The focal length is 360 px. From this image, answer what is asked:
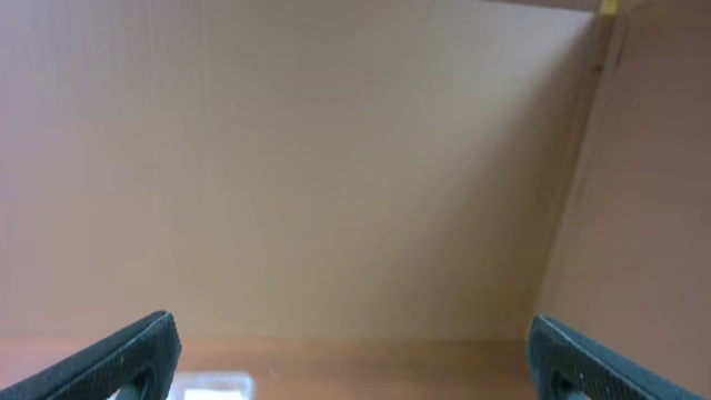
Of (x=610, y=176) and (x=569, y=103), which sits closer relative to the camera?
(x=610, y=176)

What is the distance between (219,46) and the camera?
627mm

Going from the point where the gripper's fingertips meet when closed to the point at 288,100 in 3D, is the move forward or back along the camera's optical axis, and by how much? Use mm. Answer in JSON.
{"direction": "forward", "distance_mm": 570}

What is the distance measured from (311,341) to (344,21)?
67.5 cm

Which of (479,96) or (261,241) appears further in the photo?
(261,241)

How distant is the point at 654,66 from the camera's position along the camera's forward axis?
1.919ft

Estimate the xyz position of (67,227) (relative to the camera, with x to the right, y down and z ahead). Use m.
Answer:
(-0.557, 0.056, 0.698)

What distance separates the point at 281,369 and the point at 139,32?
27.00 inches

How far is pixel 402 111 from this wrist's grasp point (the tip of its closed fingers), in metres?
0.638

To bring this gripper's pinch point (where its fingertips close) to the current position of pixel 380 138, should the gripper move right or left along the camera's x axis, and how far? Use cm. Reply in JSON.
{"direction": "right", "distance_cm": 5.5}

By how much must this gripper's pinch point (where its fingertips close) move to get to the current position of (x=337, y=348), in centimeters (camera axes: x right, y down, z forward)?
(-3.4, 30.6, 72.4)

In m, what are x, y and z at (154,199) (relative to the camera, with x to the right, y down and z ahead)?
(-0.384, 0.001, 0.698)

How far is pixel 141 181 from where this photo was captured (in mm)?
685

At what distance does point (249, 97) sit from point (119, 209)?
33.9cm

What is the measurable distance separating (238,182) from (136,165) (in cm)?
19.0

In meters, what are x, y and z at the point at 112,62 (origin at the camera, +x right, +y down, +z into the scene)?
(-0.416, -0.236, 0.619)

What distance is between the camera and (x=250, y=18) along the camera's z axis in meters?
0.618

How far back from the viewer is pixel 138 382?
8.1 cm

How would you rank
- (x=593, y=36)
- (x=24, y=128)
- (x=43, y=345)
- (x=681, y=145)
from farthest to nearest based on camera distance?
(x=43, y=345) → (x=593, y=36) → (x=24, y=128) → (x=681, y=145)

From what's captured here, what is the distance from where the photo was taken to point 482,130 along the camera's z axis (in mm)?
718

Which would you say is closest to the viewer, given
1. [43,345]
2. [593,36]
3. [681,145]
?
[681,145]

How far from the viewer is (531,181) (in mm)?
765

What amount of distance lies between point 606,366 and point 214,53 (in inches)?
27.33

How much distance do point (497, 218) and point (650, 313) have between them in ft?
0.990

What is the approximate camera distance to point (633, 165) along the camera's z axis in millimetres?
620

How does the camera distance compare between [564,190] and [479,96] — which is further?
[564,190]

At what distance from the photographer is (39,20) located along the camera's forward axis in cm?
59.1
